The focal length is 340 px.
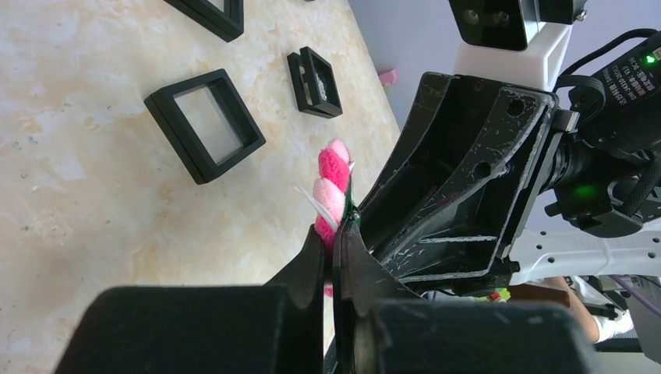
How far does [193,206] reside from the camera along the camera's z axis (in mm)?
241

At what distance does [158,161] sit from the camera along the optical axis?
225mm

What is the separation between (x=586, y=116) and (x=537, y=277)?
280 millimetres

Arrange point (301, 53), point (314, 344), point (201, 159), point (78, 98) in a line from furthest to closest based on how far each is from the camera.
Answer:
point (301, 53) > point (201, 159) > point (78, 98) > point (314, 344)

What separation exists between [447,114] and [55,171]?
0.709 ft

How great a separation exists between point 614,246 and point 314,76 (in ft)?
1.33

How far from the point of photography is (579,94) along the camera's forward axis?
20.6 centimetres

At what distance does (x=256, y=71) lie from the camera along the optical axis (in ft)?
1.11

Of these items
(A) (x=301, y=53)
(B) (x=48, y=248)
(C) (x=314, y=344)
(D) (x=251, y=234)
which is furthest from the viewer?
(A) (x=301, y=53)

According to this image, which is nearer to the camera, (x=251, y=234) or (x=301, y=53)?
(x=251, y=234)

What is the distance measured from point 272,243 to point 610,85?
265mm

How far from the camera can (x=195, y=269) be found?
230mm

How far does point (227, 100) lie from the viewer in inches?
10.95

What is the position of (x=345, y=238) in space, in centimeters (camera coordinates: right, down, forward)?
(0.4, 1.9, 12.7)

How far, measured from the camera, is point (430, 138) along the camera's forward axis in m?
0.20

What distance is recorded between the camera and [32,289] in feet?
0.51

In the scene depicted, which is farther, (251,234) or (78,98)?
(251,234)

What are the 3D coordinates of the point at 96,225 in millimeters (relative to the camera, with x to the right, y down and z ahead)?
(-133, 21, 185)

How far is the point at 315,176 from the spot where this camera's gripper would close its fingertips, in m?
0.24

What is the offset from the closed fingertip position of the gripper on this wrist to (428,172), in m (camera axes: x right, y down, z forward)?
(0.056, -0.028, 0.054)

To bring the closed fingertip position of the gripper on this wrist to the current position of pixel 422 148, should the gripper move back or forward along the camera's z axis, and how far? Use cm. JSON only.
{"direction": "forward", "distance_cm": 4.4}

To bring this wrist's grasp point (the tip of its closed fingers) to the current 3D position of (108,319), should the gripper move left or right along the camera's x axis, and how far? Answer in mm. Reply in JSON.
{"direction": "left", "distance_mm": 22}

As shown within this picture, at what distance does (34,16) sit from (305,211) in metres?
0.25

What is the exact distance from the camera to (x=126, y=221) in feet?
0.65

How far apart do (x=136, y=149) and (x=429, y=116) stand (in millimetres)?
184

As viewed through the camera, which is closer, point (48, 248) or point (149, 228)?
point (48, 248)

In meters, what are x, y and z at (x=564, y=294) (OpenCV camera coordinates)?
(0.592, 0.277, 0.863)
